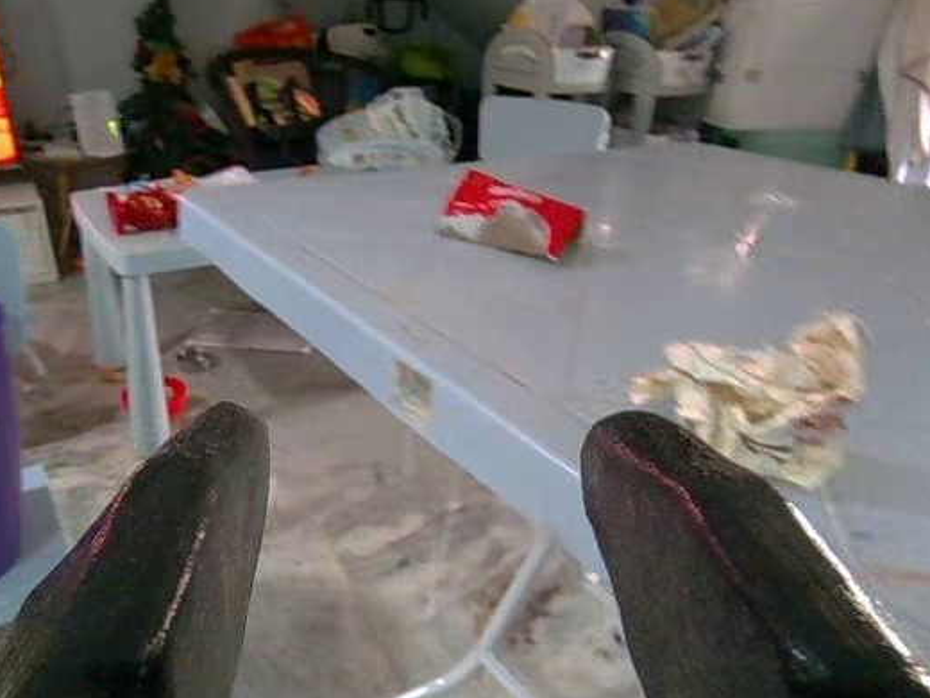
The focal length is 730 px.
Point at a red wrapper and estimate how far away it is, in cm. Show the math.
Location: (489, 212)
Opposite edges: (450, 200), (582, 232)
Span in the image = sqrt((582 - 450)^2 + (232 - 200)^2) = 136 px
Real span ≈ 10.4 cm
Depth = focal length * real span / span in the image = 730 * 10.4 / 136 = 55.8 cm
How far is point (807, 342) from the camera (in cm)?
30.0
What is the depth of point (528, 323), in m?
0.422
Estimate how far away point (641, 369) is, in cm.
37.0
